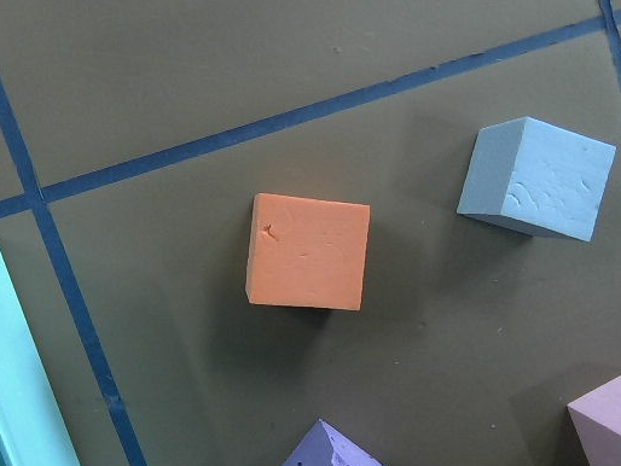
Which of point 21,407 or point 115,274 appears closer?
point 21,407

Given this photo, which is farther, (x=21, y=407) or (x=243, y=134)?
(x=243, y=134)

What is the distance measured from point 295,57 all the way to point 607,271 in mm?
266

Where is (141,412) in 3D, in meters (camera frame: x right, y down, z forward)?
(-0.106, 0.113, 0.352)

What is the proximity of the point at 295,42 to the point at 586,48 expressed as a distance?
0.673 ft

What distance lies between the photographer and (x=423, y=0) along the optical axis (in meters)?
0.373

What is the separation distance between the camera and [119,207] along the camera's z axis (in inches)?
13.56

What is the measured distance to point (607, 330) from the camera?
407 mm

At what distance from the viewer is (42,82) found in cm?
33.4

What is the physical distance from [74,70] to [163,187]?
0.086 meters

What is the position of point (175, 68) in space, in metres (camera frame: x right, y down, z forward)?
(-0.083, -0.102, 0.347)

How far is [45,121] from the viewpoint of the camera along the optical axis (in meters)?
0.335

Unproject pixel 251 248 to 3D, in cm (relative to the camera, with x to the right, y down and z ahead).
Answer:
(-3.4, 0.9, 32.4)

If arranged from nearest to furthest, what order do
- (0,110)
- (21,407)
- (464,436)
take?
(21,407), (0,110), (464,436)

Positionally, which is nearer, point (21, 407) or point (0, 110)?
point (21, 407)

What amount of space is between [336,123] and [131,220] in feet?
0.471

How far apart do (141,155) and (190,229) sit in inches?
2.14

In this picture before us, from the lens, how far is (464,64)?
380mm

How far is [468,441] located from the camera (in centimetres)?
39.2

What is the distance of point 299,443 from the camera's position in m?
0.370

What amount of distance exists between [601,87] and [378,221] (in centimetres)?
18.6

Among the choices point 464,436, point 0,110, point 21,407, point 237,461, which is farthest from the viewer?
point 464,436

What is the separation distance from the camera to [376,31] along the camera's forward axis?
0.368 metres
